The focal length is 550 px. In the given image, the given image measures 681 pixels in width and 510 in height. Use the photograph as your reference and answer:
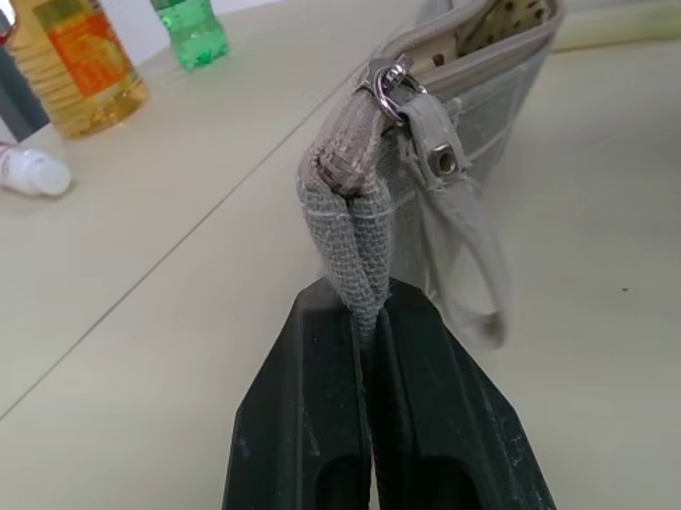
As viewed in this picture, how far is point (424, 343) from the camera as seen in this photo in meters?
0.071

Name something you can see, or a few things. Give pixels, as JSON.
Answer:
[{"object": "grid pouch", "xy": [470, 119]}]

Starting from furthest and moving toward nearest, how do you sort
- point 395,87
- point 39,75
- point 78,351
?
point 39,75
point 78,351
point 395,87

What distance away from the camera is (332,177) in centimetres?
7.7

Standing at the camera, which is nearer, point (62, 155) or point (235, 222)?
point (235, 222)

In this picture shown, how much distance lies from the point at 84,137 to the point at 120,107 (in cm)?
4.3

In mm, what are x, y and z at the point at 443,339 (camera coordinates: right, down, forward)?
(13, 11, 72)

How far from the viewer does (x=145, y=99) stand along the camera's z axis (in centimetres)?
51.9

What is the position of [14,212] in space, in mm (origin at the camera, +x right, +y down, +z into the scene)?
(-247, -32, 401)

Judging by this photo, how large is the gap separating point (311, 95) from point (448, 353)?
1.163 ft

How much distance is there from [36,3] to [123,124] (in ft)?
0.383

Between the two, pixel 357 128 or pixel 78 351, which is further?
pixel 78 351

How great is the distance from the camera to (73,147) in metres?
0.479

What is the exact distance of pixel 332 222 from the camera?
0.076 m

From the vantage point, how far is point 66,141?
19.71 inches

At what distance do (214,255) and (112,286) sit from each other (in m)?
0.056

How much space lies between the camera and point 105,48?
47.2 cm

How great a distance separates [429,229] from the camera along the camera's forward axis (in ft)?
0.350
